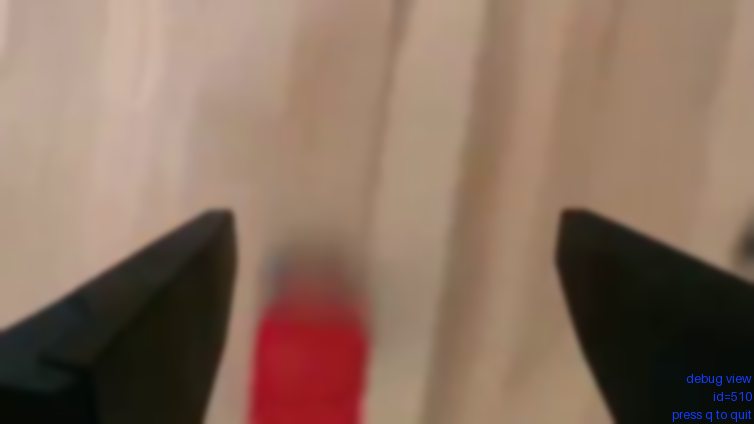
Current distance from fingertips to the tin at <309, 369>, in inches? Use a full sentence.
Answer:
The separation between the fingertips and the tin at <309, 369> measures 6.9 inches.
